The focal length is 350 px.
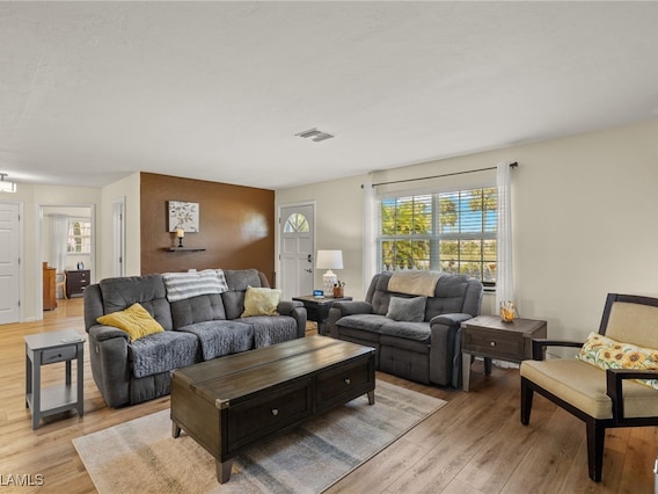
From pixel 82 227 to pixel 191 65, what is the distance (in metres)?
9.38

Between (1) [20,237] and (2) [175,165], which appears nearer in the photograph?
(2) [175,165]

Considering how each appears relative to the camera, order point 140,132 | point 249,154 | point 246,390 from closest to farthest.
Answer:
point 246,390 → point 140,132 → point 249,154

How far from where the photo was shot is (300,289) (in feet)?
20.6

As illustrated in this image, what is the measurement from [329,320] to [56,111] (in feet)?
10.7

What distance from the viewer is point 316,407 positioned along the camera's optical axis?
2457 millimetres

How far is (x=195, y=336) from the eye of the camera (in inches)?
136

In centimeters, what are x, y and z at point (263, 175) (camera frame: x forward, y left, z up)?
(542, 101, 110)

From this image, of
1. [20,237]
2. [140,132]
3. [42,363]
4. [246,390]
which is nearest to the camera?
[246,390]

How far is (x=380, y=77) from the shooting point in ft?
7.40

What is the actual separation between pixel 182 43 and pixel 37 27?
26.1 inches

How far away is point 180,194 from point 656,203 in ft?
18.8

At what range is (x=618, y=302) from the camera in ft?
8.73

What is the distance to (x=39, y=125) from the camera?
10.3 feet

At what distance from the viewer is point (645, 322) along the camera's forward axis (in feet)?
7.86

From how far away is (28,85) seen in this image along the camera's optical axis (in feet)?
7.73

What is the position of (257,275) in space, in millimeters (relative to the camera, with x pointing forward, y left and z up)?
(4853, 979, -393)

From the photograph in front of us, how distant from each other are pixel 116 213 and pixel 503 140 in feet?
19.8

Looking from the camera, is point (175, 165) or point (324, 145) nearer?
point (324, 145)

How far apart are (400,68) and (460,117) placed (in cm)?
107

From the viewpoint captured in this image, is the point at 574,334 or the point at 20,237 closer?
the point at 574,334

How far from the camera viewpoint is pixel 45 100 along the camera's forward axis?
260cm

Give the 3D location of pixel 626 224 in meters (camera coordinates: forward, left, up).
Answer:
(3.12, -2.68, 0.20)
